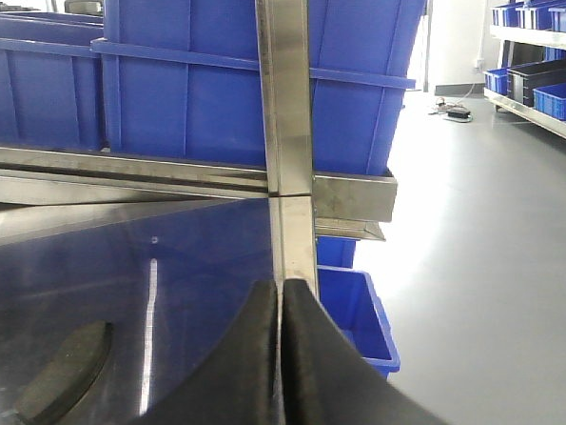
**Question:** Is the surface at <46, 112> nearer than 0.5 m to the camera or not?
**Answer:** No

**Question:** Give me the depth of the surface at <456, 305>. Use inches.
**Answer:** Approximately 69.6 in

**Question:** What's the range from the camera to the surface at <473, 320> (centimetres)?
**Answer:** Approximately 168.4 cm

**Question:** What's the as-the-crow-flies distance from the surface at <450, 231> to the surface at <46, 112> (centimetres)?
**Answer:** Approximately 197.0 cm

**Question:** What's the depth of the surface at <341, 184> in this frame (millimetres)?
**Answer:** Approximately 704 mm

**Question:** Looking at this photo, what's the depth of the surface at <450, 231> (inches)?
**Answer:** Approximately 90.6 in

